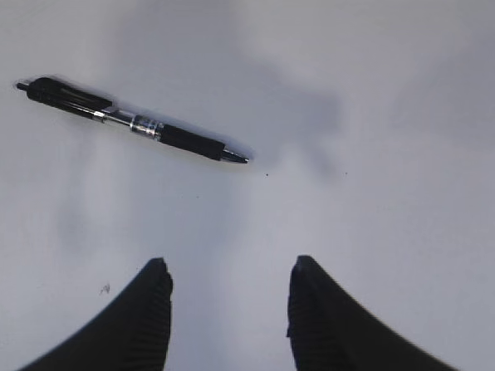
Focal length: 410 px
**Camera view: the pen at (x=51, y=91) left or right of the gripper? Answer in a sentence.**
Relative to my fingers, the pen at (x=51, y=91) is on my left.

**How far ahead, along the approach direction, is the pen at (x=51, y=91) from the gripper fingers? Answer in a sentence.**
The approach-axis offset between the TCP and the pen at (x=51, y=91) is 15 centimeters.

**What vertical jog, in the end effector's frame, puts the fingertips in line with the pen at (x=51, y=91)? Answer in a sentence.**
In the tool frame, the vertical correction needed to align with the pen at (x=51, y=91) is 2 centimeters up.

